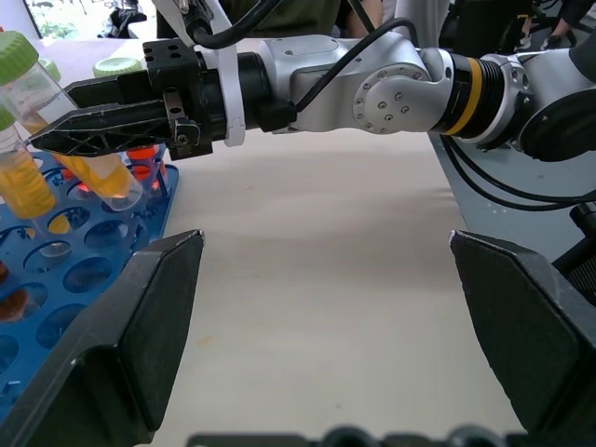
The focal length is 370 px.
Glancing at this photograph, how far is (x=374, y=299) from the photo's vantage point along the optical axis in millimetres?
257

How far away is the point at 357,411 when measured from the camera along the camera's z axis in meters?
0.203

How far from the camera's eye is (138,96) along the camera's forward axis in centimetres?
23.1

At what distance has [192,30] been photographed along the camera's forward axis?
0.201 m

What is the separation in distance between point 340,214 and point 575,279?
1.466ft

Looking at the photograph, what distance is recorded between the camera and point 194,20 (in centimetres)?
19.9

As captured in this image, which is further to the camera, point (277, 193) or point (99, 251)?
point (277, 193)

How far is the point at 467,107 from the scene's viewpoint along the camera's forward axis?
25.7cm

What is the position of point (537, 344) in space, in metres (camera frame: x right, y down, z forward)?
(0.044, 0.022, 0.067)

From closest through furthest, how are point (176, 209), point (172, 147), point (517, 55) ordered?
point (172, 147), point (517, 55), point (176, 209)

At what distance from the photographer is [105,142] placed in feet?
0.703

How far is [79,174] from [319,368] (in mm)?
202

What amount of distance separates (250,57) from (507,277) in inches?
8.16

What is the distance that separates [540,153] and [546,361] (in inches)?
10.35

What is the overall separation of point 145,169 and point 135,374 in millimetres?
260

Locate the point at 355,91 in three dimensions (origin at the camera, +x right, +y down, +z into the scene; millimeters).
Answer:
(37, -86, 237)

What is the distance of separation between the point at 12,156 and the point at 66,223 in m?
0.060

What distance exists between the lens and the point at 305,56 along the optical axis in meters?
0.230

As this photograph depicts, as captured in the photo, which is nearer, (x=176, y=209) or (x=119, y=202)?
(x=119, y=202)

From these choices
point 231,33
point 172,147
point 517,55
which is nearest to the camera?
point 231,33

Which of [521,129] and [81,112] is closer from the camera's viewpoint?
[81,112]

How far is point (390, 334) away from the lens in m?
0.237

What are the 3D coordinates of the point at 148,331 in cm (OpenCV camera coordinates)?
(-2.7, 1.9, 6.6)
